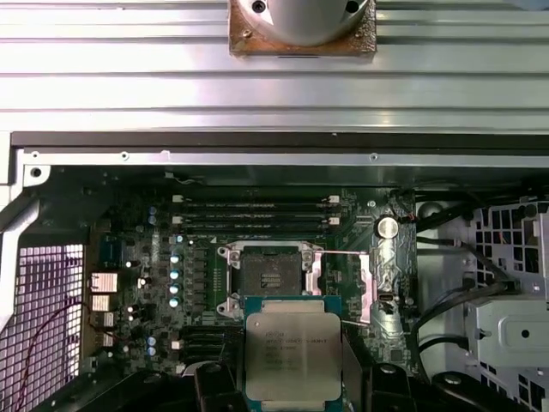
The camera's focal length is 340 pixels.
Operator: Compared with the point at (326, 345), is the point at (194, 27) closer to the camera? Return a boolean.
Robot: False
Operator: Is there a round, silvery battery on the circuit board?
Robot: Yes, a round, silvery battery is on the right side of the board.
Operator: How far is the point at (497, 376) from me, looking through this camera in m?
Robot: About 0.305 m
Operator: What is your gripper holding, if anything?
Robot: A processor with a metal lid
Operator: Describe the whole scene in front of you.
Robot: An open computer case with a green circuit board inside lies below a ridged, silvery metal surface. A processor with a metal lid is held near the socket, with black memory slots beyond it and dark cables on the right. A round metal part on a copper-coloured square base sits at the top.
